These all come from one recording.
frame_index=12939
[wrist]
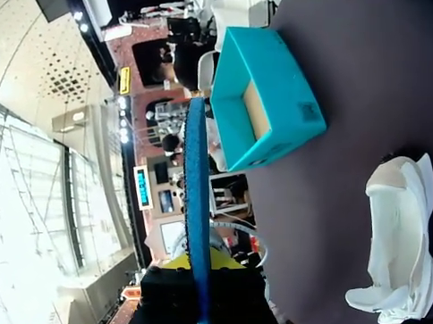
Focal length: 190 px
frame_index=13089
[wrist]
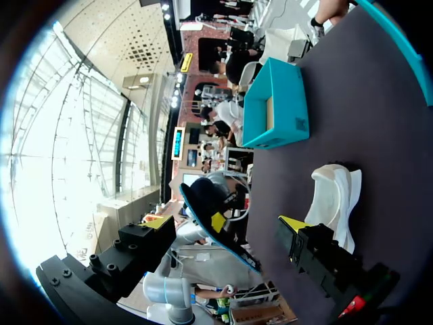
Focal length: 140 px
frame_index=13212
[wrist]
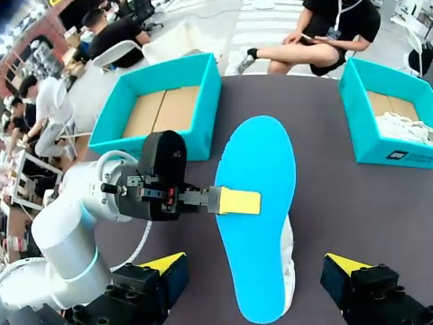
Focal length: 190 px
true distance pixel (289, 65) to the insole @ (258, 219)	1.02 m
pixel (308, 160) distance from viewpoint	0.45 m
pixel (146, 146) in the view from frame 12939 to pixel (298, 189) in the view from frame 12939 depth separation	6.33 m
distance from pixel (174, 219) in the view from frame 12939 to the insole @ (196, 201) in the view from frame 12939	7.08 m
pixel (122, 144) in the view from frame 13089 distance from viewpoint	5.32 m
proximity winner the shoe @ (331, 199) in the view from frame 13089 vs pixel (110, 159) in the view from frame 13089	The shoe @ (331, 199) in the view from frame 13089
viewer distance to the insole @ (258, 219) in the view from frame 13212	0.18 m
